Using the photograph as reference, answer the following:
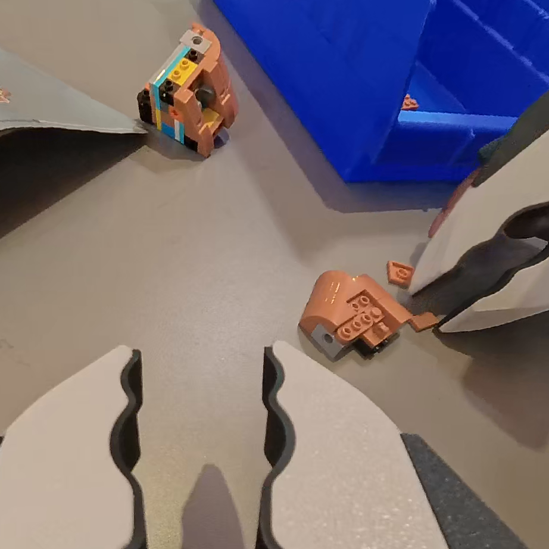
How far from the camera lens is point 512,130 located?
259 mm

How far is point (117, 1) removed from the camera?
0.410 m

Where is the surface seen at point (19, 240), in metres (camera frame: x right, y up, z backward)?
(-0.115, 0.013, -0.210)

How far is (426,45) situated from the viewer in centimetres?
52.4

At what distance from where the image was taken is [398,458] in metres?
0.086

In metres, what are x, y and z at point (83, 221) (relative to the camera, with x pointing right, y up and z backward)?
(-0.094, 0.023, -0.233)

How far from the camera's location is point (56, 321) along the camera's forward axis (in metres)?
0.187

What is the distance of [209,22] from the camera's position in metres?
0.442

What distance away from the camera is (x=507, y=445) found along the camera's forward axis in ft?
0.753

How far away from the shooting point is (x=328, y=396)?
0.103 metres

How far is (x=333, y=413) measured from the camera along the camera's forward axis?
97 mm
